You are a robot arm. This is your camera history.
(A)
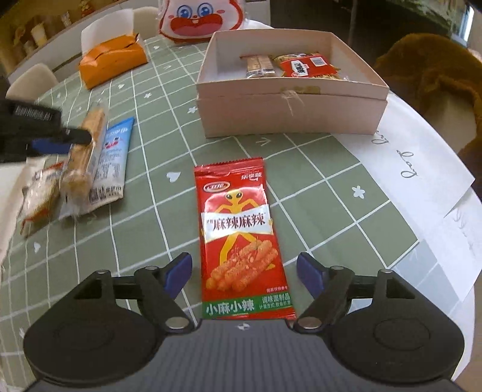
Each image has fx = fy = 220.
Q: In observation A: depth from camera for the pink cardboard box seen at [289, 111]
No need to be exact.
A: 21 cm
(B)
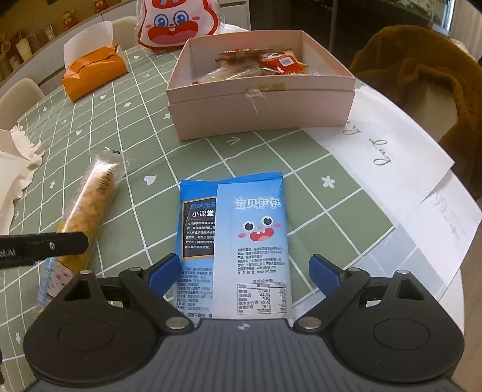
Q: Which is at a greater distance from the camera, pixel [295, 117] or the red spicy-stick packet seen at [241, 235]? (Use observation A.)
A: pixel [295, 117]
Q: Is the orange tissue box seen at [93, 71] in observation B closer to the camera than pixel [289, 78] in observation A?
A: no
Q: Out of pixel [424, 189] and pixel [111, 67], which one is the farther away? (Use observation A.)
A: pixel [111, 67]
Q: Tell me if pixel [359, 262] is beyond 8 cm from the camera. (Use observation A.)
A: yes
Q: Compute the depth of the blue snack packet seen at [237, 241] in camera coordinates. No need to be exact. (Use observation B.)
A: 16 cm
